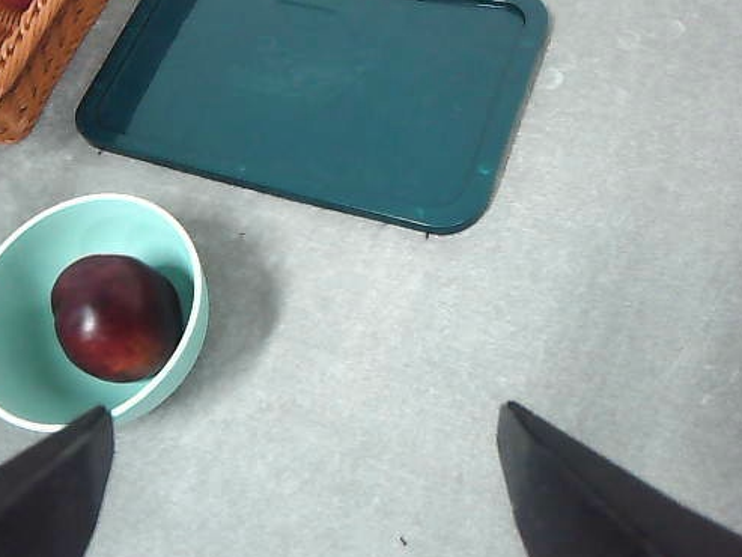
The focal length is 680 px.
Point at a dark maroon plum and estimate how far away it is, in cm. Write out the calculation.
Position in the image: (118, 316)
Opposite edges: (107, 254), (128, 380)
Size in pixels = √((128 − 107)² + (380 − 254)²) = 128 px
Real size ≈ 6.2 cm
Depth = focal length × real size ÷ size in pixels = 680 × 6.2 ÷ 128 = 32.9 cm
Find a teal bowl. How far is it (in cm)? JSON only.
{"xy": [20, 374], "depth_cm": 34.5}
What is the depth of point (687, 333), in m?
0.311
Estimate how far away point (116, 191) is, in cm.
41.8
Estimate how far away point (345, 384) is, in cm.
33.5
